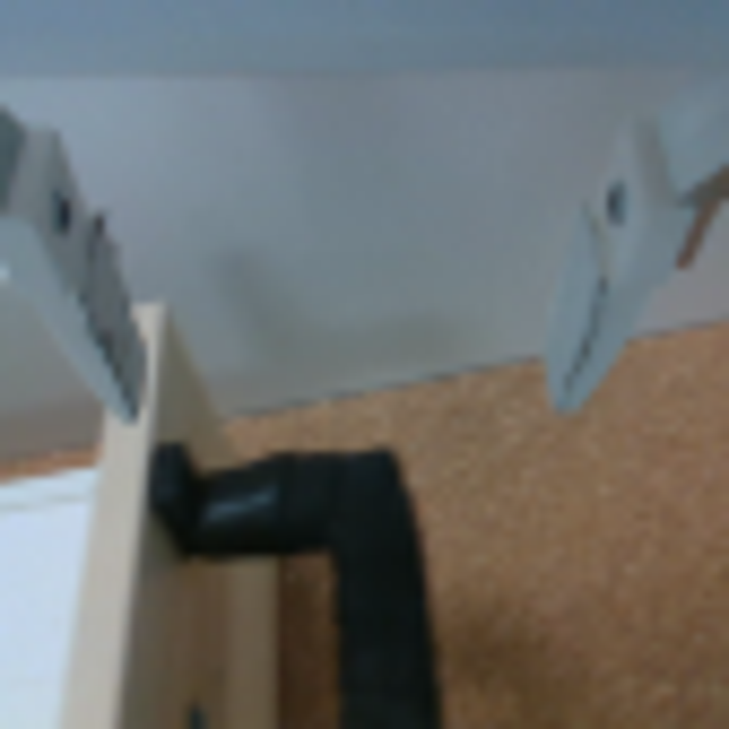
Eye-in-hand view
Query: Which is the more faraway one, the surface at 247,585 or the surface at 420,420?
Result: I'd go with the surface at 420,420.
